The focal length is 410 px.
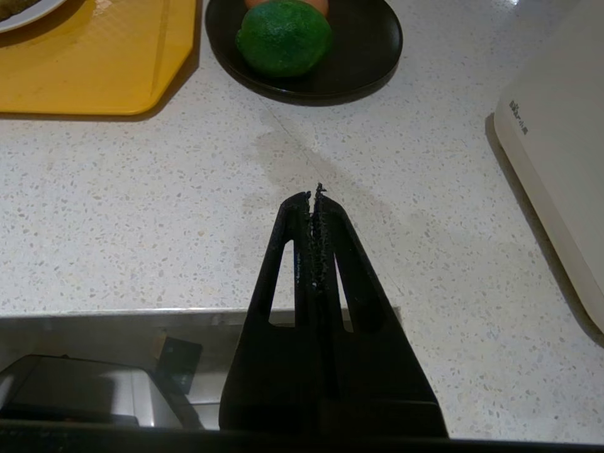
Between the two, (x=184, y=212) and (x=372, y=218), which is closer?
(x=184, y=212)

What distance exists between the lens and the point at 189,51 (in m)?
0.350

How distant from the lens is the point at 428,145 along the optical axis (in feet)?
1.227

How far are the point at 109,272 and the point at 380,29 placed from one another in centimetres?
35.0

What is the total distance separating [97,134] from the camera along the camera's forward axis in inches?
12.90

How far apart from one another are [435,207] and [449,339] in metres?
0.108

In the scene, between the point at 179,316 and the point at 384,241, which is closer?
the point at 179,316

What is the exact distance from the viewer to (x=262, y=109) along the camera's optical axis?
36.5 centimetres

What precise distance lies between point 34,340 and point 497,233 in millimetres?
362

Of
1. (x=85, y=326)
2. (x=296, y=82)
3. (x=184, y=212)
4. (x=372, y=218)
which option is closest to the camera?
(x=85, y=326)

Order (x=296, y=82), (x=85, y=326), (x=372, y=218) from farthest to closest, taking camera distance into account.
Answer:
(x=296, y=82) > (x=372, y=218) > (x=85, y=326)

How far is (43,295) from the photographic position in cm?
26.3

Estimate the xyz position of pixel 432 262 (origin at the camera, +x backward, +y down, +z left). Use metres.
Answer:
(-0.322, 0.028, -0.100)

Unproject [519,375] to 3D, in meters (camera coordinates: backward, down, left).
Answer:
(-0.292, 0.104, -0.151)

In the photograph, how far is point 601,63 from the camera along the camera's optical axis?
0.908ft

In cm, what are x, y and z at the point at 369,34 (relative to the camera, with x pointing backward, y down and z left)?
(-42.0, -19.6, -6.7)

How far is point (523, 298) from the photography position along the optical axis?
1.052ft

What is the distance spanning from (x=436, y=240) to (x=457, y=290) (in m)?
0.043

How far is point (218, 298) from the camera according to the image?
0.924 feet

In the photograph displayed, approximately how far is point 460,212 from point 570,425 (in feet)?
0.544

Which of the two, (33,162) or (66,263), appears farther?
(33,162)

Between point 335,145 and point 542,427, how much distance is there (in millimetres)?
255

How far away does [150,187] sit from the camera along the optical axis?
0.312 meters
